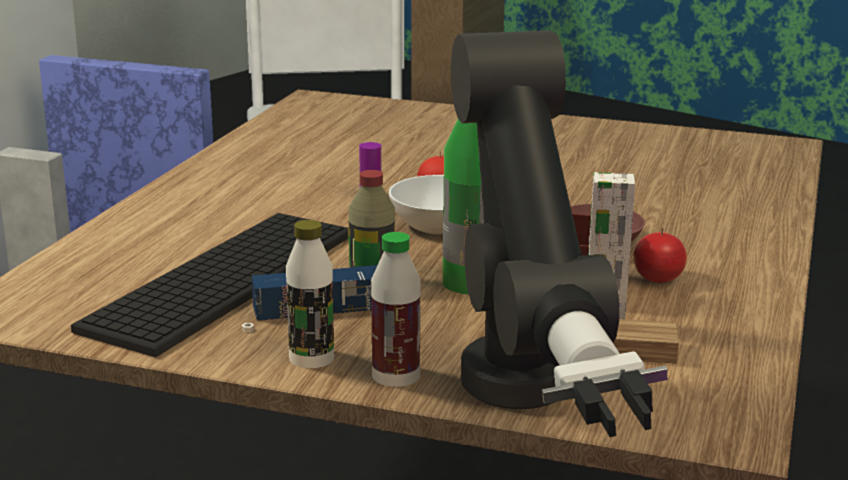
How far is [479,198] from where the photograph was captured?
1.582m

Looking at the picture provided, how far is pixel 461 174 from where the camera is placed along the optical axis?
1.573 metres

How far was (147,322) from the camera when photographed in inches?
59.42

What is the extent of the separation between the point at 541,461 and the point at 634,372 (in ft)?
5.136

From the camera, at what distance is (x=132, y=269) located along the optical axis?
1699mm

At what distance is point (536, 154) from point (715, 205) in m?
0.736

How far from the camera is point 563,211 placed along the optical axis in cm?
127.7

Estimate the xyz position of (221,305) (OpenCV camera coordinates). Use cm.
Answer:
(-25.1, 8.1, 156.2)

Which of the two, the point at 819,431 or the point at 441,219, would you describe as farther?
the point at 819,431

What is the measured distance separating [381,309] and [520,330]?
0.208 m

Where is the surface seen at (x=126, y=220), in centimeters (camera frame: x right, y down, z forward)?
(-44.1, -2.9, 186.7)

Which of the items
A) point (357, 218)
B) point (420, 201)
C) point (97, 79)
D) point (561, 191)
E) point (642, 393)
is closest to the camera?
point (642, 393)

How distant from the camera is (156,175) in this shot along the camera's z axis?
3.339m

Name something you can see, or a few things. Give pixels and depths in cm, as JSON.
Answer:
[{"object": "bottle", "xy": [395, 314], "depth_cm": 136.8}]

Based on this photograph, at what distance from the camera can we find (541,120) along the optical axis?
1311mm

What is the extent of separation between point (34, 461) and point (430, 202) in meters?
1.206

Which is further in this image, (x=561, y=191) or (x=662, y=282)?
(x=662, y=282)

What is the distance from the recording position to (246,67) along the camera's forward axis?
18.422ft
